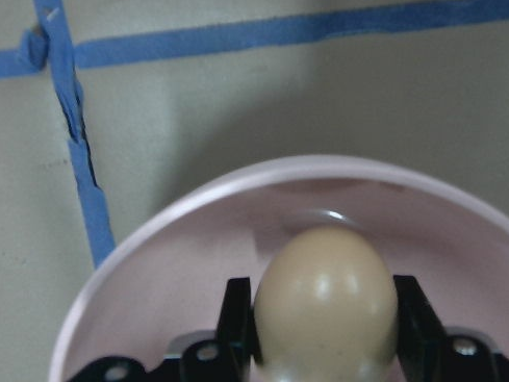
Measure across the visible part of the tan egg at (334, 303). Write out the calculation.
Physical size ≈ 4.0 cm
Opposite edges: (254, 303), (397, 303)
Apparent size = 397 - 254 = 143 px
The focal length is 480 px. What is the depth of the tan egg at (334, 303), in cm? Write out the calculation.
Depth = focal length * physical size / apparent size = 480 * 4.0 / 143 = 13.4 cm
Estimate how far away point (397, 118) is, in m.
0.18
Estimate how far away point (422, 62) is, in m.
0.17
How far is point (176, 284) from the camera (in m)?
0.17
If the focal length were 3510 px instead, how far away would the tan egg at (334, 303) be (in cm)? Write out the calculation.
Depth = focal length * physical size / apparent size = 3510 * 4.0 / 143 = 98.2 cm
